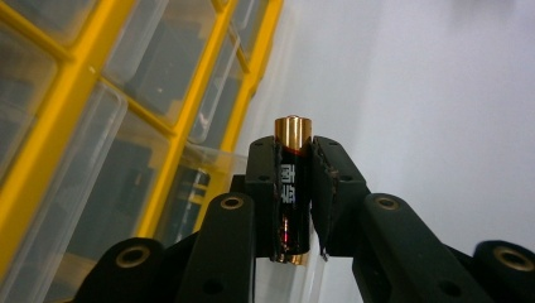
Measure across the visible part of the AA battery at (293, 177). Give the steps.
Actual size ≈ 4.8 cm
Edge pixels: (293, 116), (293, 259)
Apparent size = 259 − 116 = 143 px
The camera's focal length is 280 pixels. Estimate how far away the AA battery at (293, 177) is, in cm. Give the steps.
Distance = focal length × actual size / apparent size = 280 × 4.8 / 143 = 9.4 cm
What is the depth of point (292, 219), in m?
0.092
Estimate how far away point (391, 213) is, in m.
0.067
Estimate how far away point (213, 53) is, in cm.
24.1
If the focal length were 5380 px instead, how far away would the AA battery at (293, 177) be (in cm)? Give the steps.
Distance = focal length × actual size / apparent size = 5380 × 4.8 / 143 = 180.6 cm
